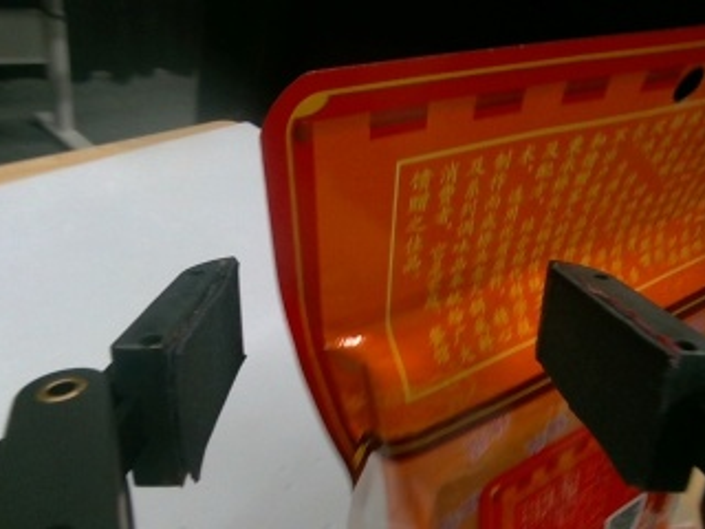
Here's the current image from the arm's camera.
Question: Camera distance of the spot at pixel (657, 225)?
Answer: 14.5 cm

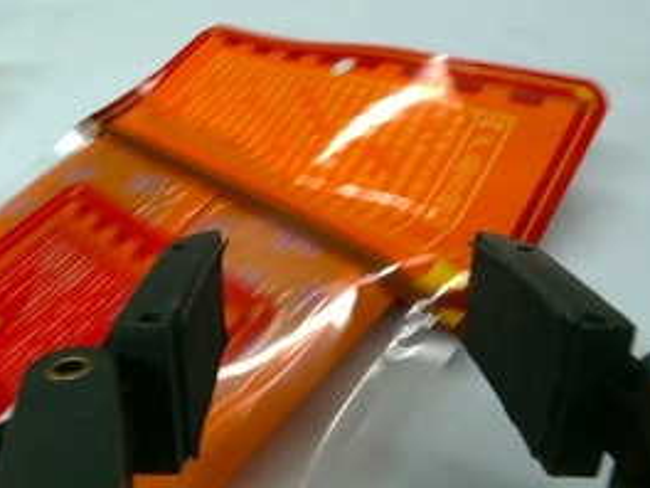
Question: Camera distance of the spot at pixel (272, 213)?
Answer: 16.5 cm

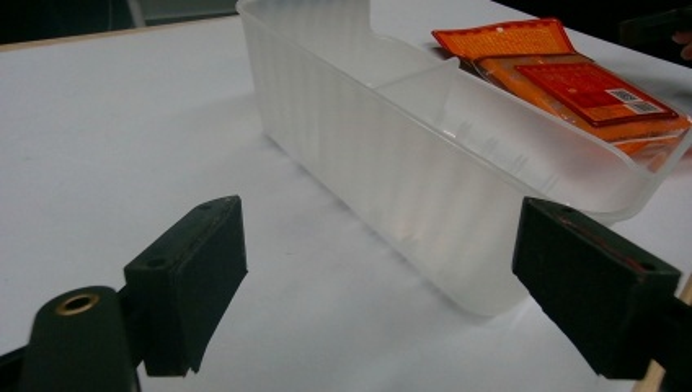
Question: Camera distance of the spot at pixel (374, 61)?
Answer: 31.6 cm

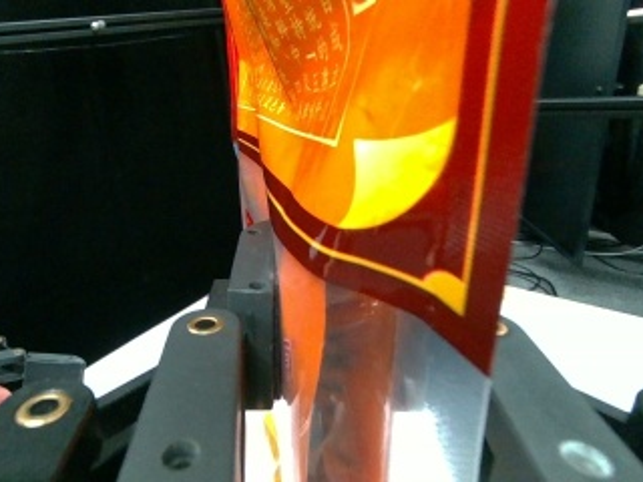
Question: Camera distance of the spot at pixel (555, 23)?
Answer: 152.6 cm

